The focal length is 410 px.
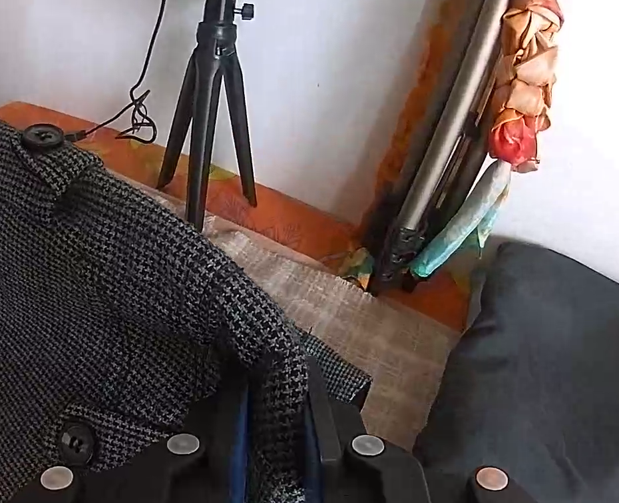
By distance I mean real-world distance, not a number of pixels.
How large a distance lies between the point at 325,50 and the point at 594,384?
0.350 meters

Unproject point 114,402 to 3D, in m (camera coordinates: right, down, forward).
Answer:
(-0.065, 0.051, 0.121)

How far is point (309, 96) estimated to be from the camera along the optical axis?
0.370 meters

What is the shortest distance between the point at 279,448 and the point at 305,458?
0.033ft

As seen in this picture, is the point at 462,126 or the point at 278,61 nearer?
the point at 462,126

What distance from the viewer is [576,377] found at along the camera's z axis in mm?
240

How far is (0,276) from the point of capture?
4.94 inches

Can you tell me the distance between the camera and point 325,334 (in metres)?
0.301

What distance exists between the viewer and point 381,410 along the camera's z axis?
0.860 ft

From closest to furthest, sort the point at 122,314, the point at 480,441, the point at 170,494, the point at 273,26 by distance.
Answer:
1. the point at 170,494
2. the point at 122,314
3. the point at 480,441
4. the point at 273,26

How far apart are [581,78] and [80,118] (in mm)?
610

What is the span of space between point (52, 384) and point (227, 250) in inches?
9.00

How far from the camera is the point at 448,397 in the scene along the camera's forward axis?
225 millimetres

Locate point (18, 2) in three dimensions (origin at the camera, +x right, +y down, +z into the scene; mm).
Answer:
(-440, -396, 432)

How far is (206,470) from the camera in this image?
0.067 metres

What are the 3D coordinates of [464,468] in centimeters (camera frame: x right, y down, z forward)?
(8.2, 10.9, 17.9)

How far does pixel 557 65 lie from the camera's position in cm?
26.3

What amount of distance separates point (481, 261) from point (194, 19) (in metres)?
0.379

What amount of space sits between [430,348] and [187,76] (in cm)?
30.1

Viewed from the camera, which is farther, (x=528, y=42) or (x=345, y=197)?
(x=345, y=197)

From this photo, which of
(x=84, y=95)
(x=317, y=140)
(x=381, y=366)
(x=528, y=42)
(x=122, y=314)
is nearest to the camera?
(x=122, y=314)

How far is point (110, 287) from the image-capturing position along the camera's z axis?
0.385ft

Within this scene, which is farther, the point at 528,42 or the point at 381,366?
the point at 381,366
